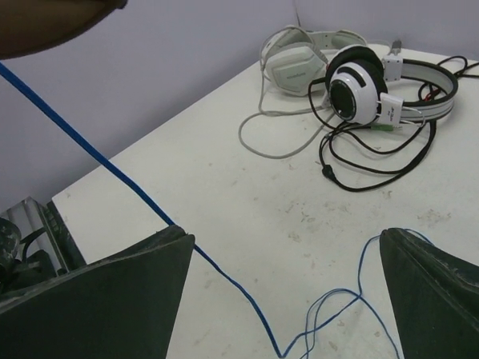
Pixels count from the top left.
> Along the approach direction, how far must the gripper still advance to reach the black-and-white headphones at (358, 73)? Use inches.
About 14.7 inches.
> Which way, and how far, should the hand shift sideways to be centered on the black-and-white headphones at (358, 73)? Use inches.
4.0 inches right.
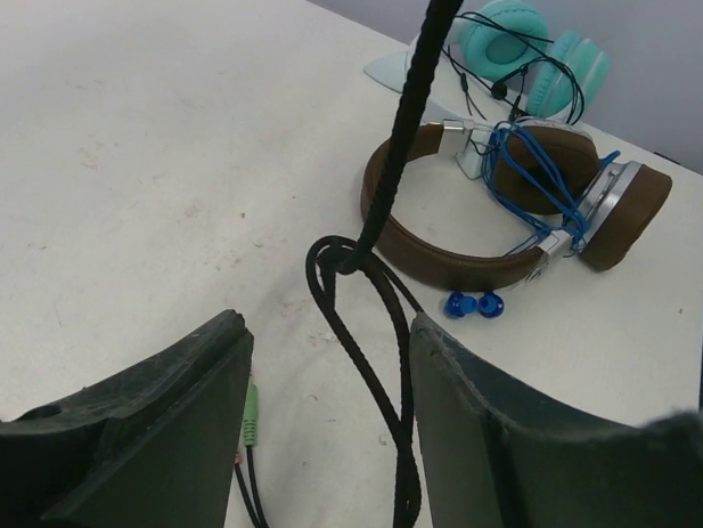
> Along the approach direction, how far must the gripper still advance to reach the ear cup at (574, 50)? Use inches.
About 13.7 inches.
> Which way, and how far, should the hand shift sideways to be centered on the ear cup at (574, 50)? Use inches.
8.2 inches right.
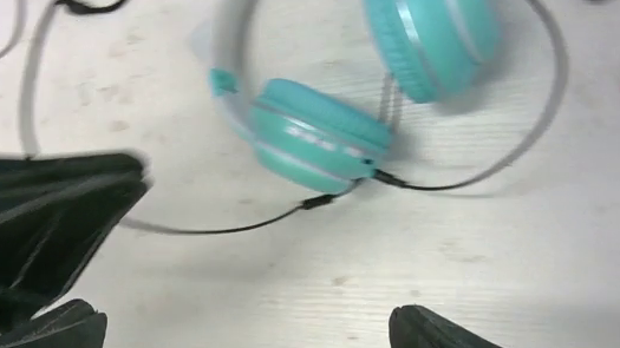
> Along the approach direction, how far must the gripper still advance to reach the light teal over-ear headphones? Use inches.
About 6.0 inches.
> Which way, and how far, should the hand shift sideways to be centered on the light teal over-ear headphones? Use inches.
1.7 inches right.
